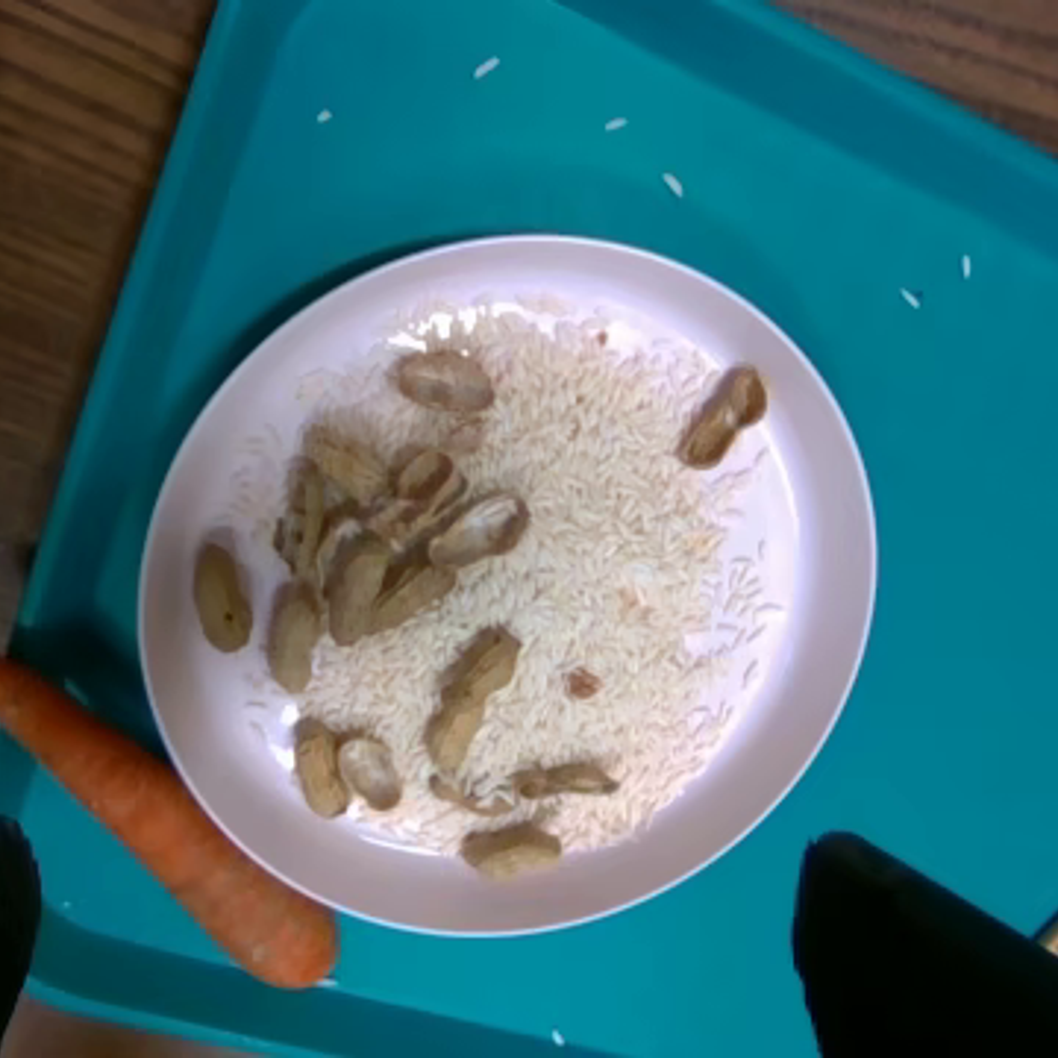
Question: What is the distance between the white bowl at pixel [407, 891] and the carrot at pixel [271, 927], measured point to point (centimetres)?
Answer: Best guess: 3.9 centimetres.

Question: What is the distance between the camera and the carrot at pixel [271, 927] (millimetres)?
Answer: I'd say 246 millimetres.

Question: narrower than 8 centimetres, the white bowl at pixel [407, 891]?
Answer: No

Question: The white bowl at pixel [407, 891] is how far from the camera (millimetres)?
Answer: The camera is 263 millimetres from the white bowl at pixel [407, 891].

